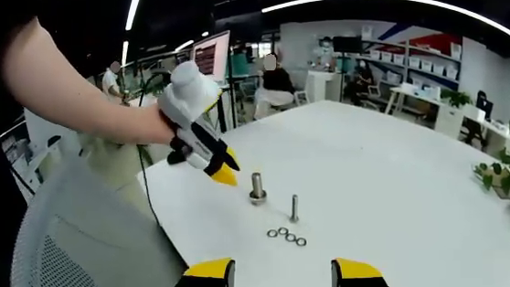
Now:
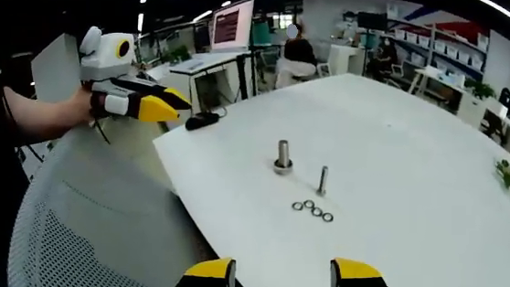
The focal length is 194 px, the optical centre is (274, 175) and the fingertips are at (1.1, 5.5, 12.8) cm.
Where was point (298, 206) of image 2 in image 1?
[273, 234]
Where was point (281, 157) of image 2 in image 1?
[255, 189]
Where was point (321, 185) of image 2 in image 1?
[293, 212]
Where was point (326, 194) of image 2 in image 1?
[299, 220]
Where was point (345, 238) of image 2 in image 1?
[319, 259]
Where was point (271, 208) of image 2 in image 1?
[248, 238]
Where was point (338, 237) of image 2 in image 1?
[313, 259]
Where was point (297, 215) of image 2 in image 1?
[272, 242]
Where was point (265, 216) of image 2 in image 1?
[242, 244]
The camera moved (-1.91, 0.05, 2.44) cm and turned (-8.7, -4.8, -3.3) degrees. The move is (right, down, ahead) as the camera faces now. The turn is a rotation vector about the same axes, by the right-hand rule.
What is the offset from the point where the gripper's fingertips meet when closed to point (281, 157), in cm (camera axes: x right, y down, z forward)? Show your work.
Match in image 1: (255, 189)
Lens distortion: small
Corrected for the turn = (255, 189) rotated by (8.7, 4.8, 3.3) degrees = (271, 159)
Shift in x = 271 − 281 = -10 px
Pixels from centre = 271 − 274 = -3 px
Depth = (focal length × move right − pixels from centre × move ahead) / shift = (194 × (-1.91) − (-3) × 2.44) / (-10) = (-370.54 − (-7.32)) / (-10) = -363.22 / (-10) = 36.3 cm
Right of the camera = (x − centre x) × depth / focal length = (281 − 274) × 36.3 / 194 = 1.3 cm
Down from the camera = (y − centre y) × depth / focal length = (157 − 175) × 36.3 / 194 = -3.4 cm
Offset = (right, down, depth) − fingertips = (1.3, -3.4, 36.3) − (1.1, 5.5, 12.8) = (0.2, -8.9, 23.5) cm
Between the fingers? no
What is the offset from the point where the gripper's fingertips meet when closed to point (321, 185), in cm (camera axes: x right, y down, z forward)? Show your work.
Match in image 1: (293, 212)
Lens distortion: too large to triangulate
Depth by eye ≈ 31.9 cm
Right of the camera = (x − centre x) × depth / focal length = (321 − 274) × 31.9 / 194 = 7.7 cm
Down from the camera = (y − centre y) × depth / focal length = (185 − 175) × 31.9 / 194 = 1.6 cm
Offset = (right, down, depth) − fingertips = (7.7, 1.6, 31.9) − (1.1, 5.5, 12.8) = (6.6, -3.9, 19.1) cm
Between the fingers? no
